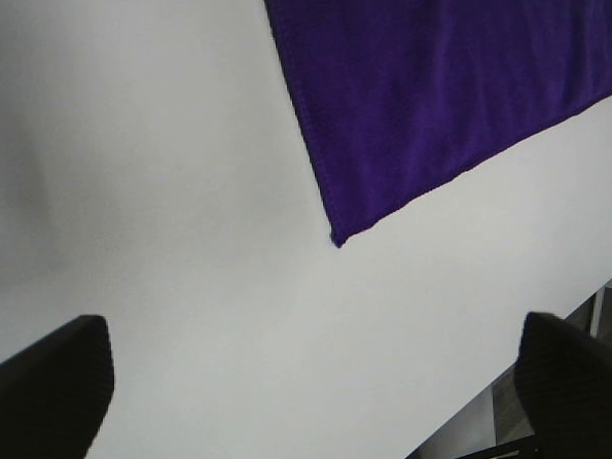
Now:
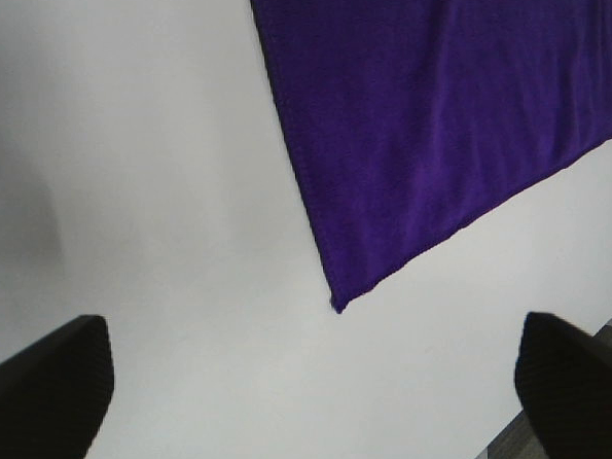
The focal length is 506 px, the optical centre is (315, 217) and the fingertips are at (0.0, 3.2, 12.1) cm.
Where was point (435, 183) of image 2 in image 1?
[438, 123]
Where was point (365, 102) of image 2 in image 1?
[365, 38]
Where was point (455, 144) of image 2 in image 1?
[459, 85]
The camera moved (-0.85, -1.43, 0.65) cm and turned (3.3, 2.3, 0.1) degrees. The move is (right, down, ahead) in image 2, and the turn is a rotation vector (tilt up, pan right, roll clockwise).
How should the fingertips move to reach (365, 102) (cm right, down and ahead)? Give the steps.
In image 1: (365, 38)
Lens distortion: small
Corrected for the turn = (365, 38) rotated by (-3.3, -2.3, -0.1) degrees = (344, 71)
Shift in y = 71 − 102 = -31 px
Pixels from centre = 71 − 217 = -146 px
Depth = (focal length × move down − pixels from centre × move ahead) ÷ shift = (506 × (-1.43) − (-146) × 0.65) ÷ (-31) = (-723.58 − (-94.9)) ÷ (-31) = -628.68 ÷ (-31) = 20.3 cm
Right of the camera = (x − centre x) × depth ÷ focal length = (365 − 315) × 20.3 ÷ 506 = 2.0 cm
Down from the camera = (y − centre y) × depth ÷ focal length = (102 − 217) × 20.3 ÷ 506 = -4.6 cm
From the fingertips = (right, down, depth) − fingertips = (2.0, -4.6, 20.3) − (0.0, 3.2, 12.1) = (2.0, -7.8, 8.2) cm
Between the fingers? no
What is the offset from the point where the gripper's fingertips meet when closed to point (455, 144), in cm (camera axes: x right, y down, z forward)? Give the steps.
In image 1: (459, 85)
Lens distortion: small
Corrected for the turn = (459, 85) rotated by (-3.3, -2.3, -0.1) degrees = (435, 117)
Shift in y = 117 − 144 = -27 px
Pixels from centre = 117 − 217 = -100 px
Depth = (focal length × move down − pixels from centre × move ahead) ÷ shift = (506 × (-1.43) − (-100) × 0.65) ÷ (-27) = (-723.58 − (-65)) ÷ (-27) = -658.58 ÷ (-27) = 24.4 cm
Right of the camera = (x − centre x) × depth ÷ focal length = (455 − 315) × 24.4 ÷ 506 = 6.8 cm
Down from the camera = (y − centre y) × depth ÷ focal length = (144 − 217) × 24.4 ÷ 506 = -3.5 cm
From the fingertips = (right, down, depth) − fingertips = (6.8, -3.5, 24.4) − (0.0, 3.2, 12.1) = (6.8, -6.7, 12.3) cm
Between the fingers? no
